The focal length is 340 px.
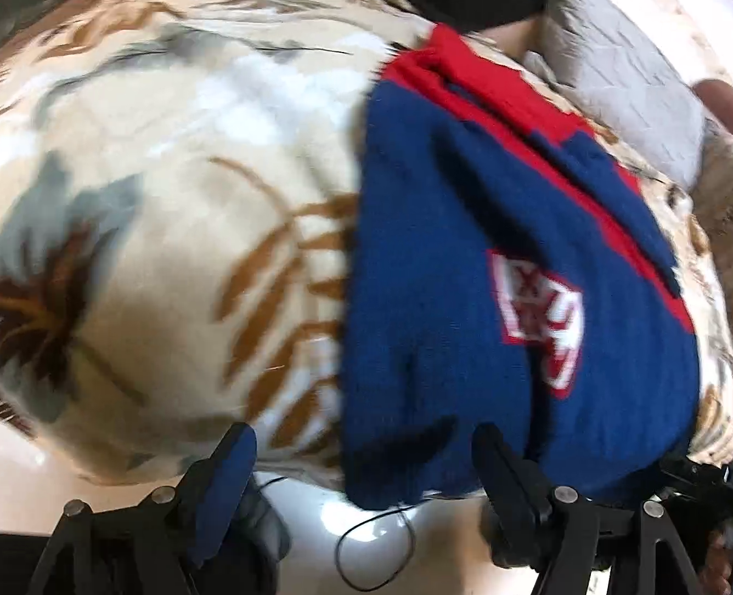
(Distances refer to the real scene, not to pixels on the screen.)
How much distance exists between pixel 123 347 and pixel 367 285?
91mm

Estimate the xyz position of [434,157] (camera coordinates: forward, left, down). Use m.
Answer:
(0.159, -0.034, -0.072)

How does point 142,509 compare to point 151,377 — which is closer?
point 142,509

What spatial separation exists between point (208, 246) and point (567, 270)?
0.159m

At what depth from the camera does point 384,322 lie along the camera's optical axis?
118 millimetres

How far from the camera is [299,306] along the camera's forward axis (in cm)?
11.5

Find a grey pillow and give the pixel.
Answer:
(631, 86)

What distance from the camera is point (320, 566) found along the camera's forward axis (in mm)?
384

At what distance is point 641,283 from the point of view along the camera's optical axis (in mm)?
205

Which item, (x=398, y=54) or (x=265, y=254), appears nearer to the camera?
(x=265, y=254)

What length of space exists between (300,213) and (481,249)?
80 mm

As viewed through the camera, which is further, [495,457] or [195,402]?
[195,402]

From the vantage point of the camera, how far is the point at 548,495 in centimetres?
6.5

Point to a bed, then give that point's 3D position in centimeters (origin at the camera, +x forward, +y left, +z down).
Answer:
(132, 190), at (10.0, 8.7, -4.3)

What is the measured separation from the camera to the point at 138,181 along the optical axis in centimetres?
10.2

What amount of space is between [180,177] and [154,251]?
0.032 m

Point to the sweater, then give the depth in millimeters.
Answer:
(472, 266), 138 millimeters

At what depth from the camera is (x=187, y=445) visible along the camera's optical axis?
0.117 metres

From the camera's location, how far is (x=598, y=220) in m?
0.219

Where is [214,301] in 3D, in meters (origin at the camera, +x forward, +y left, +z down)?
(0.102, 0.050, 0.001)
